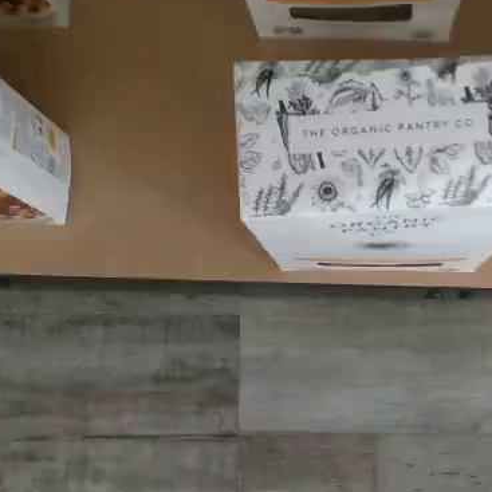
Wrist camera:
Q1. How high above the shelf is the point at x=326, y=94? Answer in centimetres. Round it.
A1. 19 centimetres

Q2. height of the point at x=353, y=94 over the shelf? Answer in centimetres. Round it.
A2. 19 centimetres

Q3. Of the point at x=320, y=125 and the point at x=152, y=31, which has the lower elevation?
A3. The point at x=152, y=31

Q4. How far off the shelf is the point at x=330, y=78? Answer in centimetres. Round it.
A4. 18 centimetres

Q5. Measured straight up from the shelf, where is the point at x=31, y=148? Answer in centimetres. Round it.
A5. 6 centimetres

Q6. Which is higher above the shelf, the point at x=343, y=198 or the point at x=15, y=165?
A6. The point at x=343, y=198

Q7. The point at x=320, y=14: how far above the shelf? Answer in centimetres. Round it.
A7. 4 centimetres

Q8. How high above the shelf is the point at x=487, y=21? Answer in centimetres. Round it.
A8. 0 centimetres

